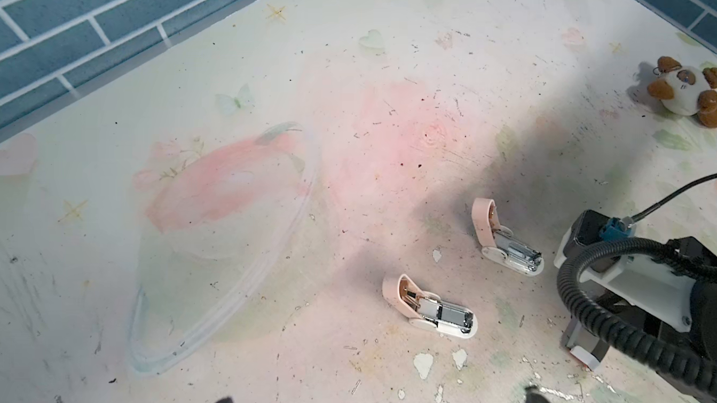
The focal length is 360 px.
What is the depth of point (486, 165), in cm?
42.7
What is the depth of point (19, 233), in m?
0.348
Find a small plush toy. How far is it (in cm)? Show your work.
Pixel: (684, 86)
Opposite edges: (682, 114), (699, 70)
Size in the image = sqrt((699 - 682)^2 + (114 - 70)^2) = 47 px
Physical size: about 5.8 cm
Depth = focal length * physical size / size in the image = 360 * 5.8 / 47 = 44.4 cm
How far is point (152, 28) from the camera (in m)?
0.459
